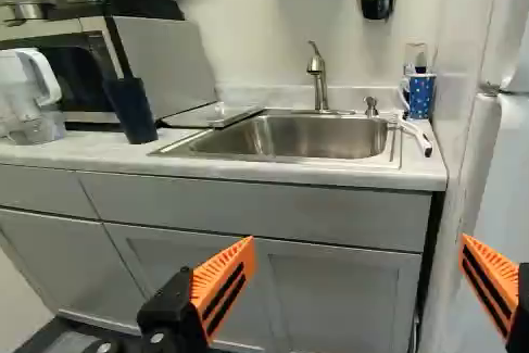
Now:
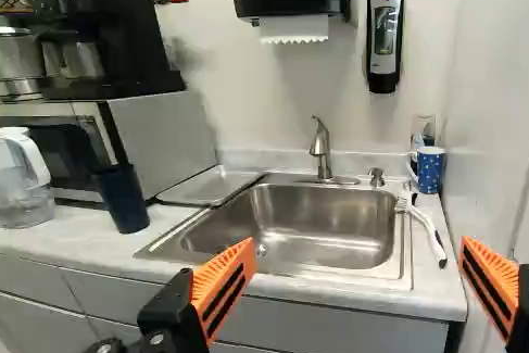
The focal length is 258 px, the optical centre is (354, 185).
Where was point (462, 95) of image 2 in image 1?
[450, 5]
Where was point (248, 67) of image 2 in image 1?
out of view
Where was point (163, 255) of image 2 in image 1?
[174, 154]
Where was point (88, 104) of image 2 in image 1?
[96, 19]
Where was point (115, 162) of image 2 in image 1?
[122, 76]
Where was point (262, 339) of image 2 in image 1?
[267, 227]
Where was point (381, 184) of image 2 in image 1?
[375, 113]
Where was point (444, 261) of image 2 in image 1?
[430, 149]
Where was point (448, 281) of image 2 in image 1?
[432, 163]
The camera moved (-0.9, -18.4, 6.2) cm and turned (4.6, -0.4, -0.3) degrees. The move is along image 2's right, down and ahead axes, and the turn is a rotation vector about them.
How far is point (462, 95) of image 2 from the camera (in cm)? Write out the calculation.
Same point in image 1: (450, 5)
Lens distortion: small
Without the rotation = (450, 5) rotated by (-4.6, 0.4, 0.3) degrees = (448, 34)
Parallax in y = 34 - 95 = -61 px
Pixels from centre = 34 - 185 = -151 px
Depth = (focal length * move down - pixels from centre * move ahead) / parallax = (258 * (-18.4) - (-151) * 6.2) / (-61) = (-4747.2 - (-936.2)) / (-61) = -3811 / (-61) = 62.5 cm
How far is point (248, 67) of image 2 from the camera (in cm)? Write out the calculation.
Same point in image 1: out of view, so can't triangulate
Depth by eye: about 94.2 cm
